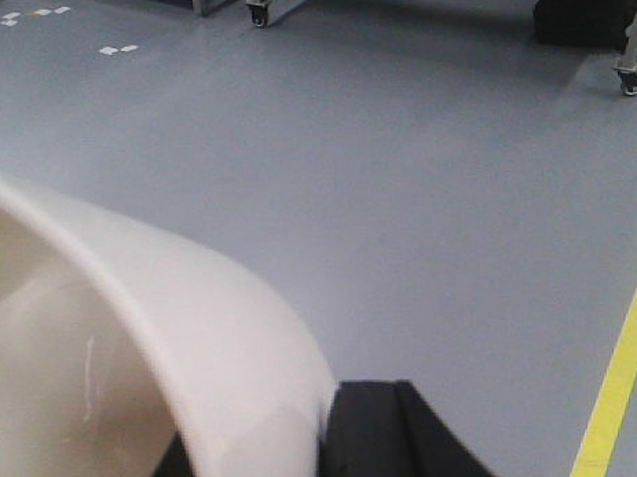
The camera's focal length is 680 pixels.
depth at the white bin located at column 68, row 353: 15.8 centimetres
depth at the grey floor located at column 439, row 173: 186.8 centimetres
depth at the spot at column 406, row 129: 204.6 centimetres
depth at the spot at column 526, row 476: 119.3 centimetres
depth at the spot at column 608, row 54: 235.3 centimetres
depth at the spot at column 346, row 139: 202.0 centimetres
